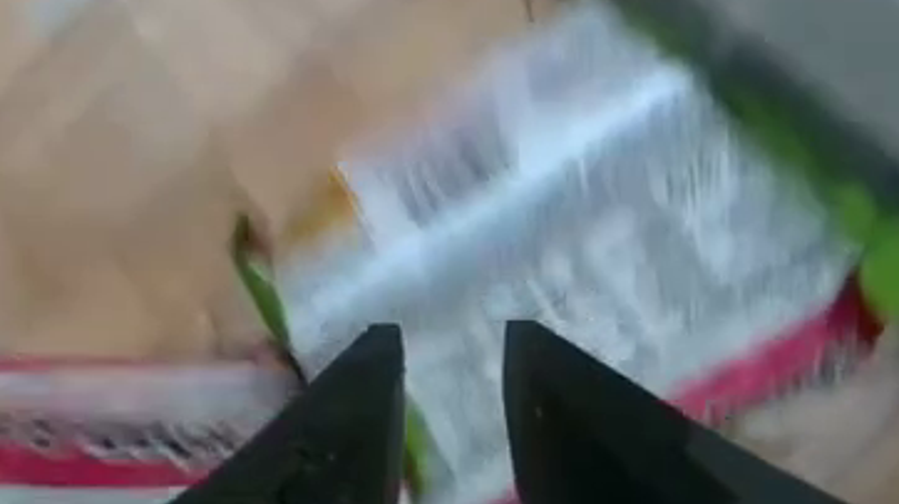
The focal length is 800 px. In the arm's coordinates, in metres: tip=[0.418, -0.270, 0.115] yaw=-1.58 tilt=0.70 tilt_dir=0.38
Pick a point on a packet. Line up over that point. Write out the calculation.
Packet: at (579, 209)
Spot straight below the gripper: (540, 398)
Offset right in the image ≈ 0.015 m
Offset up in the image ≈ 0.044 m
Image right, in the arm's axes = (cos(yaw), sin(yaw)) = (cos(-1.58), sin(-1.58)) = (-0.009, -1.000)
Image up, in the arm's axes = (-sin(yaw), cos(yaw)) = (1.000, -0.009)
Move = offset right × image right + offset up × image up = 0.015 × (-0.009, -1.000) + 0.044 × (1.000, -0.009) = (0.044, -0.015) m
Goal = tip + move = (0.418, -0.270) + (0.044, -0.015) = (0.462, -0.285) m
Length of the move = √(0.044² + (-0.015)²) = 0.046 m
Already lined up (within 0.02 m)? 0.046 ≥ 0.02, so no
